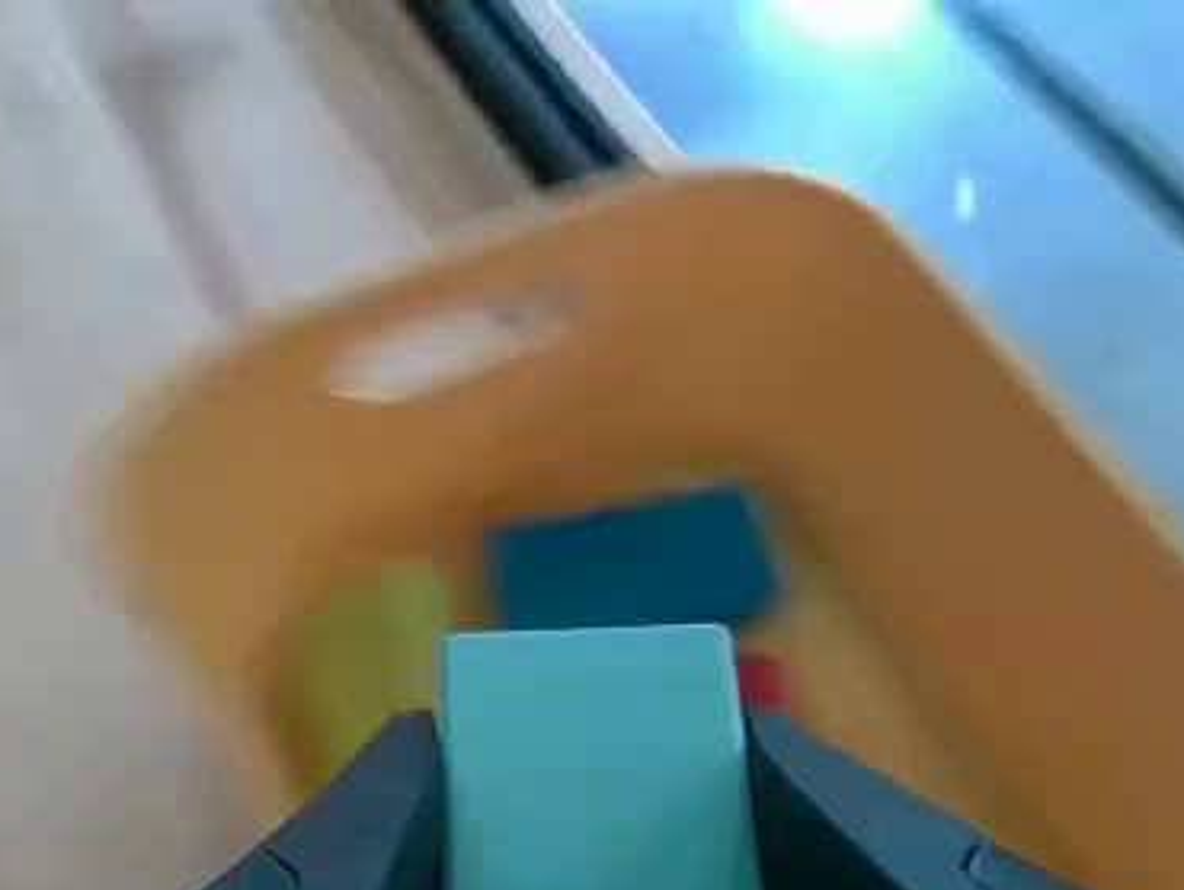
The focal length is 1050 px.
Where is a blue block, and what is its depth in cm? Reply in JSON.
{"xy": [657, 561], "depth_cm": 21.9}
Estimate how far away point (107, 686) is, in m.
0.219
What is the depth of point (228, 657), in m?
0.174
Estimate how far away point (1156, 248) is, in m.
1.343
